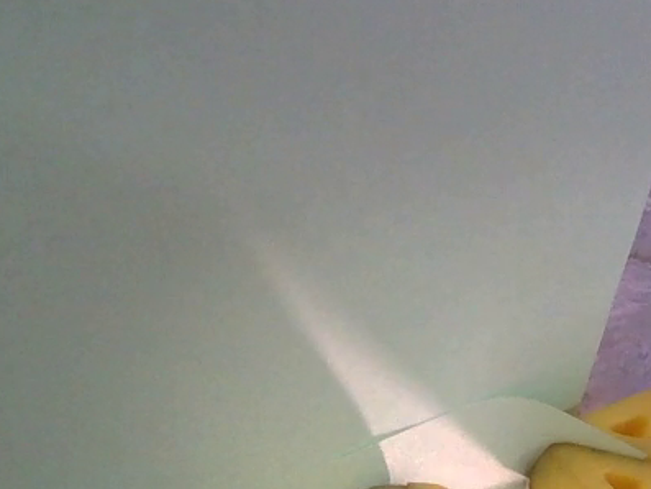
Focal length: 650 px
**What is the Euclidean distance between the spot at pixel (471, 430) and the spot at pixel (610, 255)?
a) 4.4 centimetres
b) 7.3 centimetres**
a

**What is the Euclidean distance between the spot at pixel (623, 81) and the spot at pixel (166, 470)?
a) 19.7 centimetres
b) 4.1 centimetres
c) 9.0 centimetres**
c

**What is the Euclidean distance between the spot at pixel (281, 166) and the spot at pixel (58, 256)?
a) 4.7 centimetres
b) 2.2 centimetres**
b

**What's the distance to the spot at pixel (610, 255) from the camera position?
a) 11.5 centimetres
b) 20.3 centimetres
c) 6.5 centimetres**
a

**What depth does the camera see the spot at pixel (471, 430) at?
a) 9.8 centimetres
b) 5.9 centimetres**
a

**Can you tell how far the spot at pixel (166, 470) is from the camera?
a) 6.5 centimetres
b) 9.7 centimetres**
a

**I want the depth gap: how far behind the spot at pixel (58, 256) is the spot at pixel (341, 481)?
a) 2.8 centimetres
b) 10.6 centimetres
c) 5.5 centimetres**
a

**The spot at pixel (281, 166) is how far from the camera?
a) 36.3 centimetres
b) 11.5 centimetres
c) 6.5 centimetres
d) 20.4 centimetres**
c

